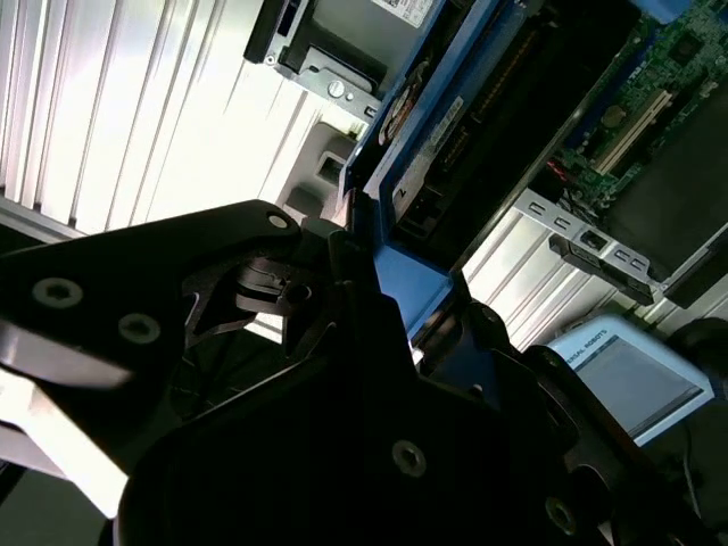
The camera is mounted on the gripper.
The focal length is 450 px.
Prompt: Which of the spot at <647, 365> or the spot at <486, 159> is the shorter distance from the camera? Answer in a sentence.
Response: Of the spot at <647, 365> and the spot at <486, 159>, nearest the camera position is the spot at <486, 159>.

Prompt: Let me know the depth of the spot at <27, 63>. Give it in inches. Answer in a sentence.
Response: The scene depth at the spot at <27, 63> is 16.8 inches.

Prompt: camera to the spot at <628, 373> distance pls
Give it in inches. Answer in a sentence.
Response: The estimated depth of the spot at <628, 373> from the camera is 22.1 inches.

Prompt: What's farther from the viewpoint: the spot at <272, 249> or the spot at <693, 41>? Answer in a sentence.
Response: From the camera's viewpoint, the farther of the spot at <272, 249> and the spot at <693, 41> is the spot at <693, 41>.

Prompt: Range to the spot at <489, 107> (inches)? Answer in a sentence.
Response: The distance between the lens and the spot at <489, 107> is 4.9 inches.

